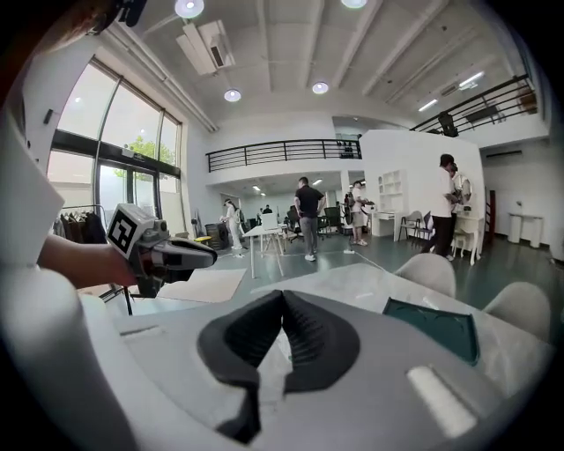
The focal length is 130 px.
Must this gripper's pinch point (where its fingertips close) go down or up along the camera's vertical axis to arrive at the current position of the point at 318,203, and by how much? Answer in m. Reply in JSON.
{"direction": "up", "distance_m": 0.465}

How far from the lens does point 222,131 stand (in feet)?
14.859

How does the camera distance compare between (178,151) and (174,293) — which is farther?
(178,151)

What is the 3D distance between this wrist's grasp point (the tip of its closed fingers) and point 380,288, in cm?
56.9

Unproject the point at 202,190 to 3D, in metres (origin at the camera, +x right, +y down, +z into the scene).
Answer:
(-2.960, -1.217, 4.360)

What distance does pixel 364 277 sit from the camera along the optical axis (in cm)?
55.1

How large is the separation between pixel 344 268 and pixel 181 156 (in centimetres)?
520.5

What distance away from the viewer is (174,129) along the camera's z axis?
313.4 cm

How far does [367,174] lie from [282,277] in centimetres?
484.3

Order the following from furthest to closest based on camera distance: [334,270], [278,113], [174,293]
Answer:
[278,113] > [174,293] > [334,270]

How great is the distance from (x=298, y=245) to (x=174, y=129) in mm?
5698

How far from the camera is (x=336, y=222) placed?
439.8 cm

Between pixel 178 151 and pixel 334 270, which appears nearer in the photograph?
pixel 334 270

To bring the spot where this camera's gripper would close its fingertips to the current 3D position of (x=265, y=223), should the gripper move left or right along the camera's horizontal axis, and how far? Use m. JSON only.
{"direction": "left", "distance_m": 0.288}

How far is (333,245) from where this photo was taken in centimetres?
349.9

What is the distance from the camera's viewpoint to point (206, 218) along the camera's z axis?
4.588 meters

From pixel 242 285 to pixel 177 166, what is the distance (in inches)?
167.91

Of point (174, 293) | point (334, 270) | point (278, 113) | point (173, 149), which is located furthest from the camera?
point (278, 113)

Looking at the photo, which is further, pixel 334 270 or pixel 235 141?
pixel 235 141

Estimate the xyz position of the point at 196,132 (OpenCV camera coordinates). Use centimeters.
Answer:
(-318.3, -338.8, 382.7)

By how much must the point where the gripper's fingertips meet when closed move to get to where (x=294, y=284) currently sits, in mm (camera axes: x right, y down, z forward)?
(63, 230, 482)

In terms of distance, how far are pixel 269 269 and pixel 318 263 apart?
97.6cm

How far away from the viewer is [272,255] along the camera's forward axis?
334.0 cm

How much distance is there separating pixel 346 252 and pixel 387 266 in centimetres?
99.5

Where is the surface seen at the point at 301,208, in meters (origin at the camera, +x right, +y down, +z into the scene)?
(0.386, -0.314, 2.659)

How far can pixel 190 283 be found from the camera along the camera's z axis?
2.020 meters

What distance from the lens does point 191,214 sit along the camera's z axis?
12.277ft
